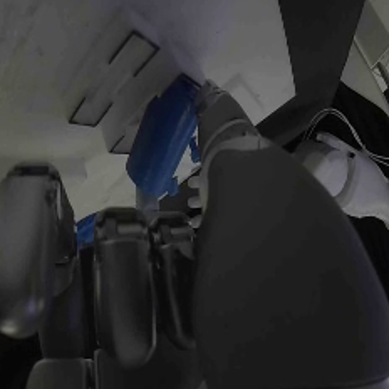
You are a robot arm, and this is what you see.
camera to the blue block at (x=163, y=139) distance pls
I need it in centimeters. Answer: The blue block at (x=163, y=139) sits about 12.5 cm away.
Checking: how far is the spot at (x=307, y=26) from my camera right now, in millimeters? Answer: I'd estimate 156 mm.
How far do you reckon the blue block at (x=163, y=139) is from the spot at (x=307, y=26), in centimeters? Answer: Estimated: 14.7 cm.
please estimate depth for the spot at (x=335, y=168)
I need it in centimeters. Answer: 37.2 cm, roughly.
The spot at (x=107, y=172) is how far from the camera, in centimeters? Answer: Approximately 20.8 cm.
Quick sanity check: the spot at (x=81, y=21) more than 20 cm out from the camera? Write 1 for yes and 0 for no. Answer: 0
